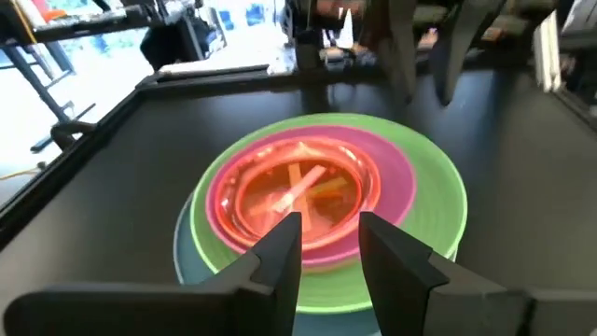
Operator: Report the depth value at the purple plate @ (x=396, y=173). (in cm)
Robot: About 27.3 centimeters from the camera.
Operator: By what amount is point (x=285, y=65) deeper than the small translucent pink-red plate @ (x=298, y=190)? (in cm)
Robot: It's 27.9 centimeters farther away.
Operator: Please give distance of point (x=193, y=174) from the purple plate @ (x=396, y=173). (in cm)
Robot: About 26.3 centimeters apart.
Operator: Report the depth value at point (x=65, y=131). (in cm)
Robot: It's about 50.0 centimeters away.
Operator: Please report the distance between the lens and point (x=193, y=174). (in cm)
Robot: 40.1 centimeters.
